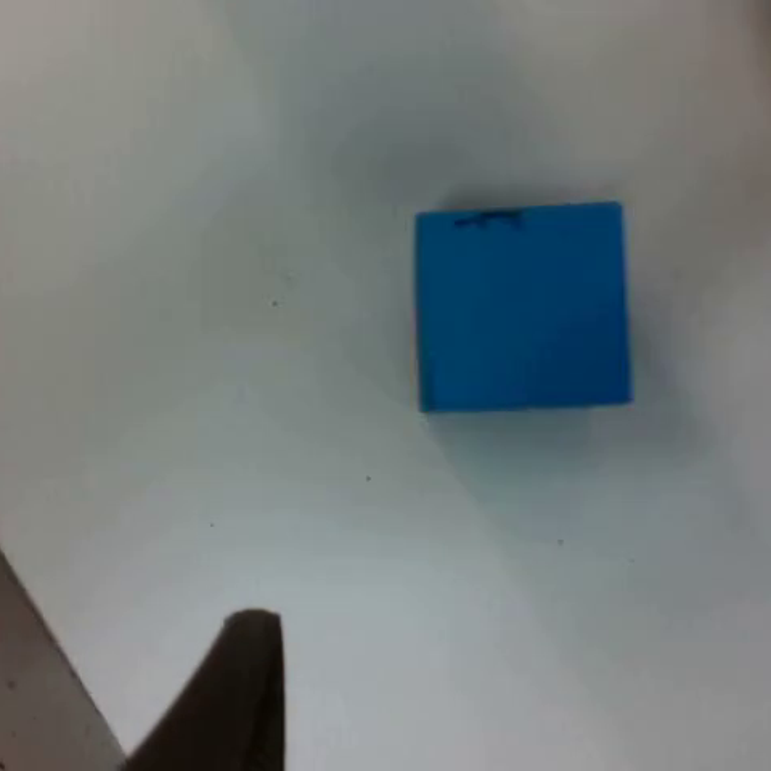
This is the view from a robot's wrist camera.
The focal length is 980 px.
Query: How wide is the blue cube at column 521, row 288, so I know how far to open the claw in inches? A rough figure will do. Don't use digits.
Result: two inches
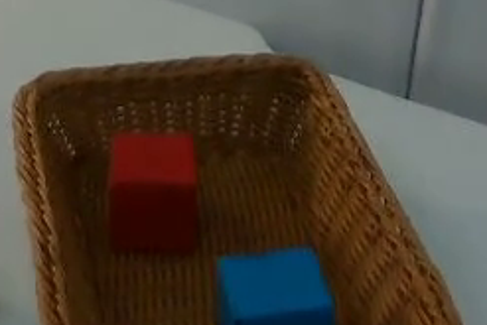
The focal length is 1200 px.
Query: How wide is the red cube at column 150, row 166, so I know how far to open the claw in inches? A rough figure will do. Don't use digits.
Result: two inches
